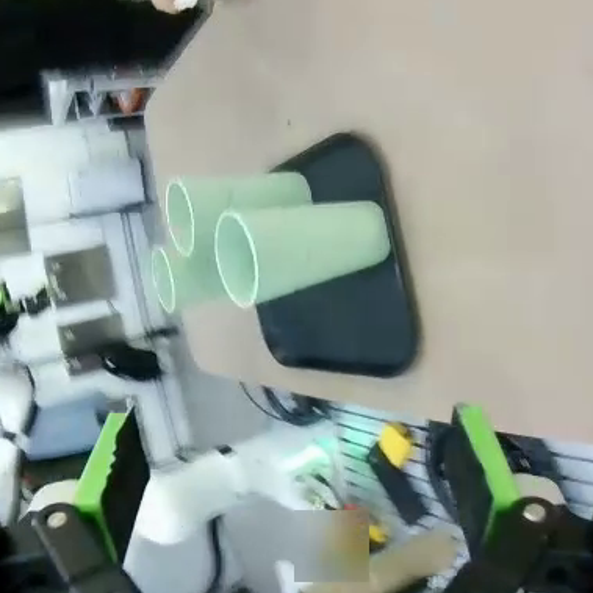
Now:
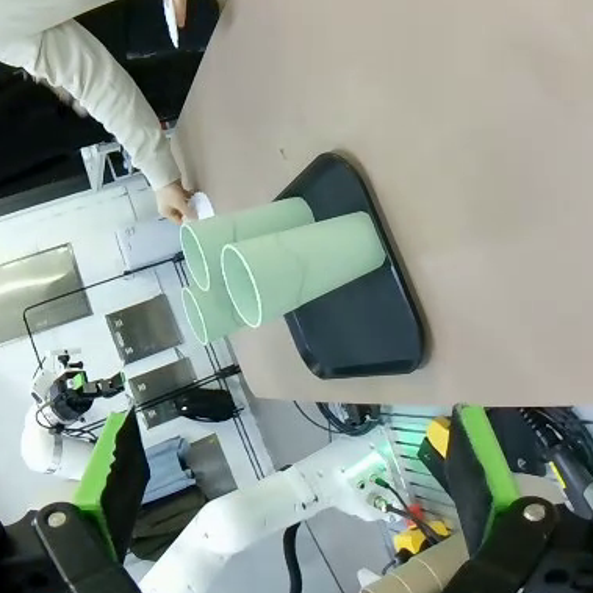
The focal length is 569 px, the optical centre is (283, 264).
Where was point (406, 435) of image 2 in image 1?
[353, 434]
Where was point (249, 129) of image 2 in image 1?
[255, 91]
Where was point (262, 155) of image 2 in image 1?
[264, 122]
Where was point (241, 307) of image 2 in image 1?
[228, 280]
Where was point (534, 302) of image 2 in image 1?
[552, 331]
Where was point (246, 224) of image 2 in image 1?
[242, 192]
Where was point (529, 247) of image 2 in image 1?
[560, 274]
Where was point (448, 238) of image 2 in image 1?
[468, 247]
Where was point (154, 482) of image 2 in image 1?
[68, 433]
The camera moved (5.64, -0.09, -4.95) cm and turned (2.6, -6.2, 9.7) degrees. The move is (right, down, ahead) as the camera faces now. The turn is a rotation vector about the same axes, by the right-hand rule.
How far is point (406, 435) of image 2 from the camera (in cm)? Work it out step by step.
In image 1: (353, 434)
Lens distortion: too large to triangulate
Estimated depth ~ 98.8 cm
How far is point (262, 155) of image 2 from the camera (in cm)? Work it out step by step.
In image 1: (264, 122)
Lens distortion: small
Corrected for the turn = (264, 122) rotated by (-2.6, 6.2, -9.7) degrees = (304, 149)
Disparity in x = 304 - 262 = 42 px
Pixels from centre = 304 - 283 = 21 px
Depth = (focal length * move right - pixels from centre * move ahead) / disparity = (569 * 5.64 - 21 * (-4.95)) / 42 = (3209.16 - (-103.95)) / 42 = 3313.11 / 42 = 78.9 cm
